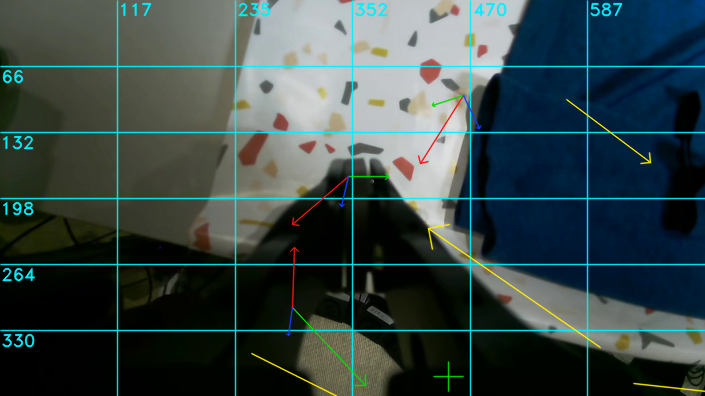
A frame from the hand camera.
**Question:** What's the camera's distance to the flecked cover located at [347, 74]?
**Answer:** roughly 184 millimetres

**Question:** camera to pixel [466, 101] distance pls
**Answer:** roughly 186 millimetres

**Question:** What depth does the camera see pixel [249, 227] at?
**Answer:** roughly 164 millimetres

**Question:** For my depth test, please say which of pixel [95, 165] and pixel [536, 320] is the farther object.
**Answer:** pixel [95, 165]

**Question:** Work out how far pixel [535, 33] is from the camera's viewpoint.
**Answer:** roughly 185 millimetres

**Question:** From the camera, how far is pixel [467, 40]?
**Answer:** roughly 186 millimetres

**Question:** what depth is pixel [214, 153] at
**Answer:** roughly 187 millimetres

